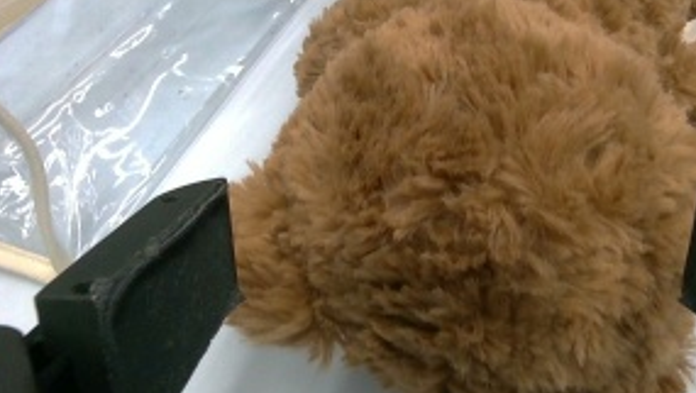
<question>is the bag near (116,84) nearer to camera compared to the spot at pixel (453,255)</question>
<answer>no</answer>
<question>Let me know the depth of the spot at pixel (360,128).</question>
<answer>around 11.6 cm</answer>
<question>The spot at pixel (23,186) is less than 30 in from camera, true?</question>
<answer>yes</answer>
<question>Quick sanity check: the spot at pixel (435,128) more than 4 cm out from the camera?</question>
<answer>yes</answer>
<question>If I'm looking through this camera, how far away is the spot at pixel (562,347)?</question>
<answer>around 10.9 cm</answer>
